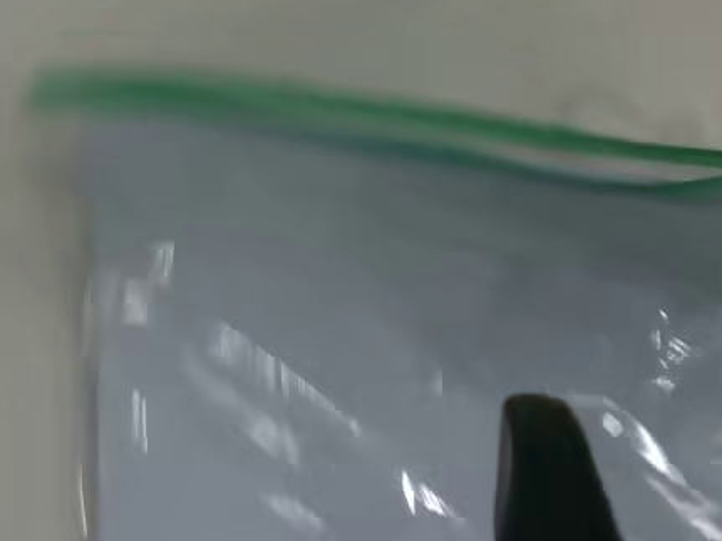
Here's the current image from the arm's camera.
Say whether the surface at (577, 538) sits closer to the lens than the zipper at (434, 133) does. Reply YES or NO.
YES
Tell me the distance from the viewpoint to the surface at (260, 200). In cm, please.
~43.4 cm
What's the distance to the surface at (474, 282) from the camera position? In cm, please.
~43.8 cm
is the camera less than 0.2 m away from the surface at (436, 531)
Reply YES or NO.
NO
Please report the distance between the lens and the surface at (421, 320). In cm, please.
~42.6 cm
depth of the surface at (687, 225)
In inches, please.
~18.3 in
